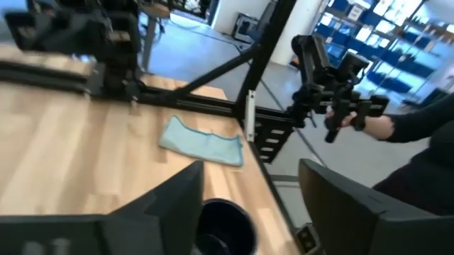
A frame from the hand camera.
the dark mug at column 225, row 229 lateral displacement relative to the gripper (inches; use signs: + is left): 0.6
wrist cam up-down from the gripper axis to the dark mug at column 225, row 229 (inches; positive means down): 9.0
the dark mug at column 225, row 229 along-axis offset from the jaw tips (inches): 8.0
